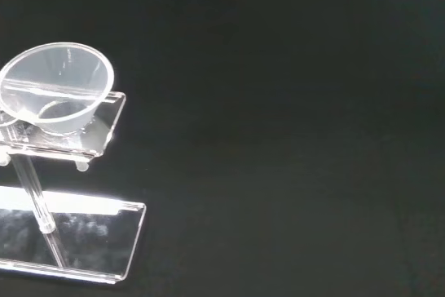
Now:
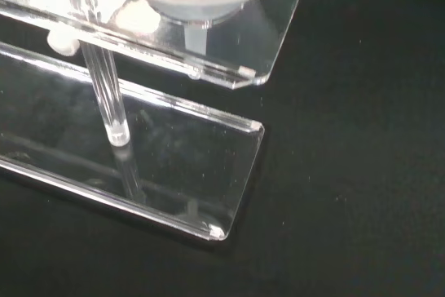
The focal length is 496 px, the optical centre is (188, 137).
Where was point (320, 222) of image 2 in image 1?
[187, 258]
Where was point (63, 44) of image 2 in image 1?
[1, 159]
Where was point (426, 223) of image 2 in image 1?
[254, 247]
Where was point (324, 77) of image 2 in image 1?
[185, 170]
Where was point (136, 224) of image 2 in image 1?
[63, 282]
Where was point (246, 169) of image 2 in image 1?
[136, 234]
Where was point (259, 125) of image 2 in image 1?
[142, 204]
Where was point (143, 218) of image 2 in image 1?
[69, 278]
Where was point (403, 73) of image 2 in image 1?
[235, 159]
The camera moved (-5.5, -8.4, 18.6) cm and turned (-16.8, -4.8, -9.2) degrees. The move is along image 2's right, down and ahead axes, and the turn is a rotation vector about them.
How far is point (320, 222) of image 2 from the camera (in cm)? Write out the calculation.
Same point in image 1: (187, 258)
Lens distortion: small
With the camera's turn undone = (187, 258) rotated by (16.8, 4.8, 9.2) degrees = (221, 112)
Disparity in y = 112 − 222 = -110 px
Pixels from centre = 112 − 137 = -25 px
Depth = (focal length × move down − pixels from centre × move ahead) / disparity = (496 × (-8.4) − (-25) × 18.6) / (-110) = (-4166.4 − (-465)) / (-110) = -3701.4 / (-110) = 33.6 cm
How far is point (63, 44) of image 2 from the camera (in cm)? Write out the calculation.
Same point in image 1: (1, 159)
Lens distortion: small
With the camera's turn undone = (1, 159) rotated by (16.8, 4.8, 9.2) degrees = (52, -15)
Disparity in y = -15 − 44 = -59 px
Pixels from centre = -15 − 137 = -152 px
Depth = (focal length × move down − pixels from centre × move ahead) / disparity = (496 × (-8.4) − (-152) × 18.6) / (-59) = (-4166.4 − (-2827.2)) / (-59) = -1339.2 / (-59) = 22.7 cm
